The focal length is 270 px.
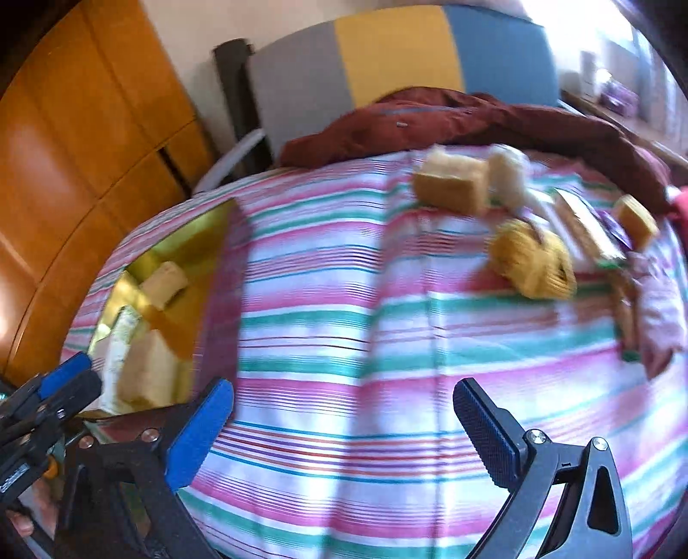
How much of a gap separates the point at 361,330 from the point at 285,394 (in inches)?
3.10

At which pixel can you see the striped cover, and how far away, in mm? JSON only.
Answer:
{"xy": [327, 327], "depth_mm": 217}

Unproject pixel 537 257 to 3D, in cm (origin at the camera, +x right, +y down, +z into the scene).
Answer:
(14.3, -3.2, 15.4)

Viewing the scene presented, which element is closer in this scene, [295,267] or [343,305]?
[343,305]

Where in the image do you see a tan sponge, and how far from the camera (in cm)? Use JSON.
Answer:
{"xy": [449, 187], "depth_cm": 22.2}

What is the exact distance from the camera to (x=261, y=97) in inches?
29.56

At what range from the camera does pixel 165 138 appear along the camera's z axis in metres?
0.853

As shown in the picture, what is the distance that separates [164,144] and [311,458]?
135.6 centimetres

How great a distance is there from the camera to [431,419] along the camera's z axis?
0.150 meters

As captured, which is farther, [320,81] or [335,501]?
[320,81]

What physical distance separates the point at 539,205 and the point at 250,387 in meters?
0.316

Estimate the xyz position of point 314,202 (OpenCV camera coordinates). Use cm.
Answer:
(-3.8, -13.1, 33.1)

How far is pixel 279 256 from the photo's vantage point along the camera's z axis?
28.7 cm

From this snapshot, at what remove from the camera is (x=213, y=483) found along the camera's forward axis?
0.511ft

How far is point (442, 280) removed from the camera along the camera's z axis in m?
0.209

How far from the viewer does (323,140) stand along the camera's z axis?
340mm

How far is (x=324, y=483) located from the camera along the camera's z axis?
0.146 metres

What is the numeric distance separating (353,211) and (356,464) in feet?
0.848

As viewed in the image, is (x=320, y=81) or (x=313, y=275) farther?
(x=320, y=81)
